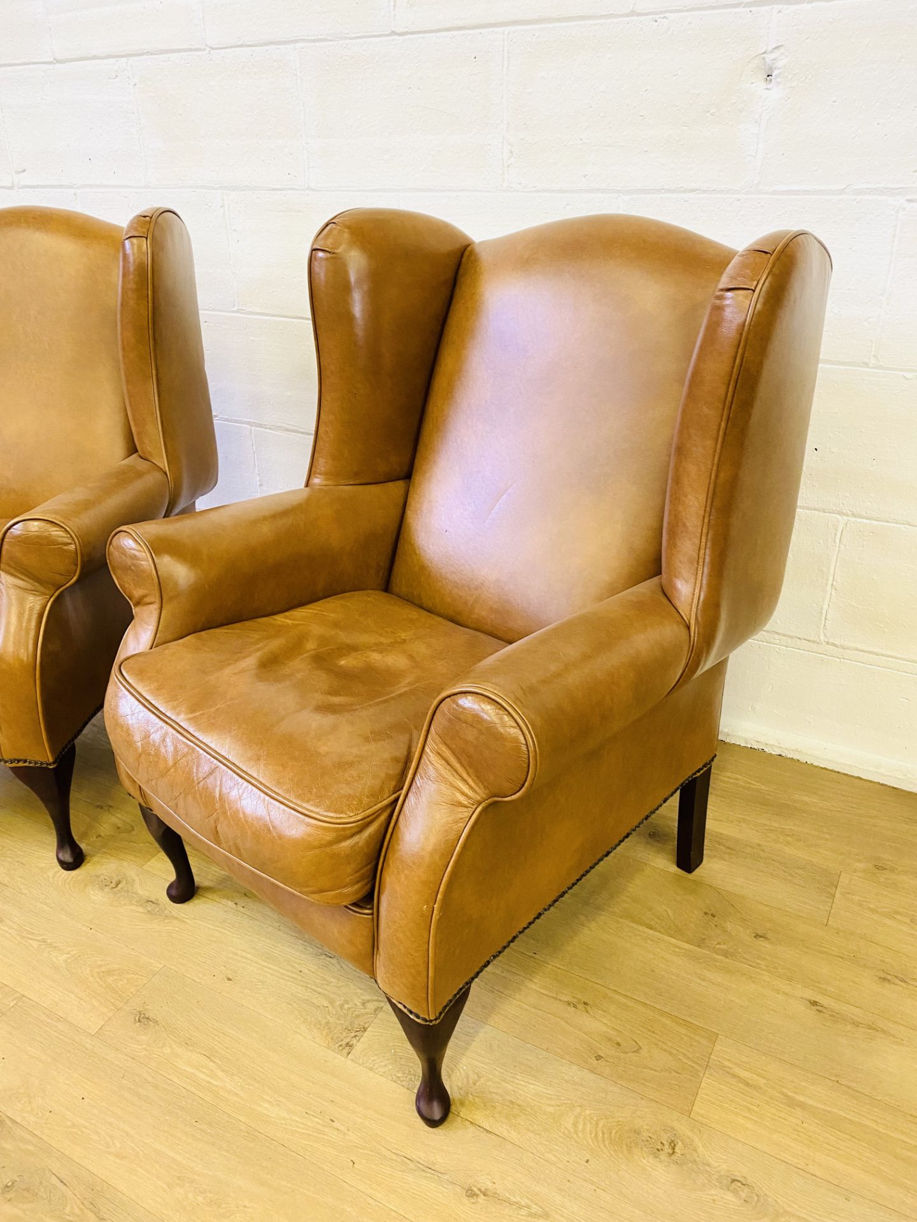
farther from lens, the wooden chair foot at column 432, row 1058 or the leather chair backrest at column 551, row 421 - the leather chair backrest
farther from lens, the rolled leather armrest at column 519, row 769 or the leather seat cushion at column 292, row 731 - the leather seat cushion
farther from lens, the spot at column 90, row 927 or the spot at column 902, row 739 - the spot at column 902, row 739
